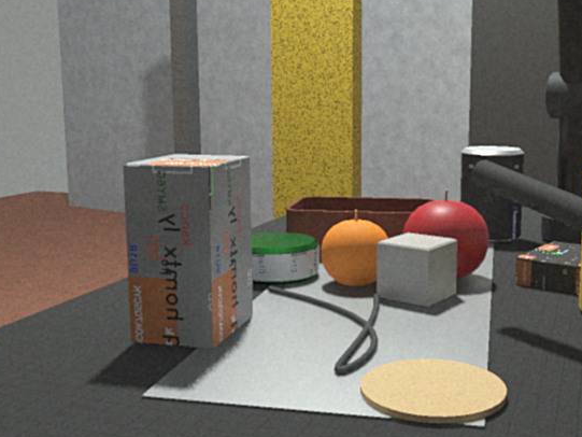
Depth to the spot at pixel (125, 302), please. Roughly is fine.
66cm

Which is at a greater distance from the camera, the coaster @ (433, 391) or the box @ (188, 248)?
the box

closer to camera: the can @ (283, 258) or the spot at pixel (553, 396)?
the spot at pixel (553, 396)

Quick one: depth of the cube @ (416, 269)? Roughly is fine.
62cm

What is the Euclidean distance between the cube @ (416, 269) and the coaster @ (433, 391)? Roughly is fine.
19cm

